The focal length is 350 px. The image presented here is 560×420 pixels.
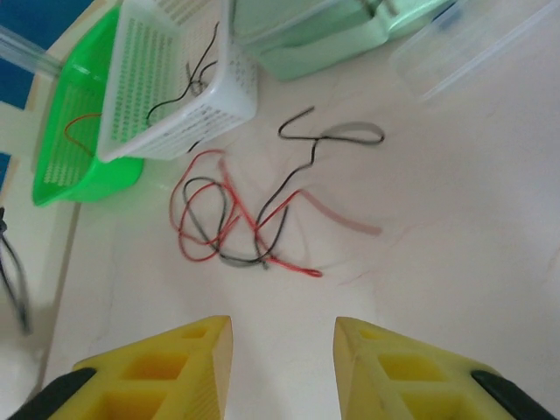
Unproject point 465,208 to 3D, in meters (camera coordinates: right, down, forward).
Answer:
(0.154, -0.001, 0.280)

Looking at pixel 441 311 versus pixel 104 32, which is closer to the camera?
pixel 441 311

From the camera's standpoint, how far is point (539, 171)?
0.26m

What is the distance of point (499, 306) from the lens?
25.0cm

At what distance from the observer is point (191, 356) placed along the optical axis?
6.9 cm

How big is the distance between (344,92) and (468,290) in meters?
0.24

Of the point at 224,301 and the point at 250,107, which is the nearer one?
the point at 224,301

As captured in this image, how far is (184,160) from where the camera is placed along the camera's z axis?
546mm

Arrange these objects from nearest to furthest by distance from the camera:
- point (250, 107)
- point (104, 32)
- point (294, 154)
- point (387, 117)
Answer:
1. point (387, 117)
2. point (294, 154)
3. point (250, 107)
4. point (104, 32)

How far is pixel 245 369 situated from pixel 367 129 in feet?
0.94

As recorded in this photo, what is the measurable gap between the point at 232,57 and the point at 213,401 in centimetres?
38.5

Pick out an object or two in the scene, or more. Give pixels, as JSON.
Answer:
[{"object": "black strand", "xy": [190, 84]}]

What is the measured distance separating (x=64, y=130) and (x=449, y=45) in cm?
73.7

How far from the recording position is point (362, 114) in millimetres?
364

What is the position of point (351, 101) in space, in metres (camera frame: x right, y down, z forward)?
(0.080, -0.119, 0.377)

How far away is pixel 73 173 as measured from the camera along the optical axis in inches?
28.44

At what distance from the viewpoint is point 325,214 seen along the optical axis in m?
0.36

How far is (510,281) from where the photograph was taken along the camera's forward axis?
9.81 inches
